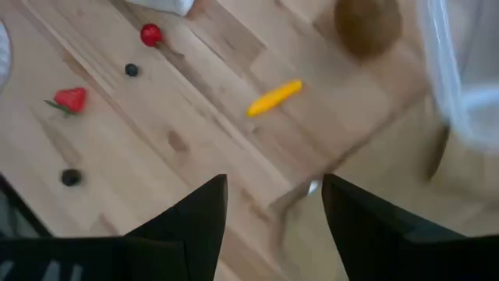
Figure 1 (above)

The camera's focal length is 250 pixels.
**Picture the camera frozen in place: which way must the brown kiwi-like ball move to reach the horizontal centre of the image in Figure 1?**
Left.

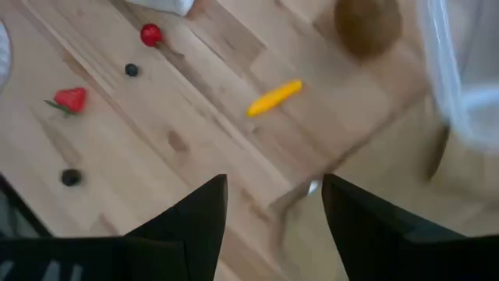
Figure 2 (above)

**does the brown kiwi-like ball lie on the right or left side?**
Right.

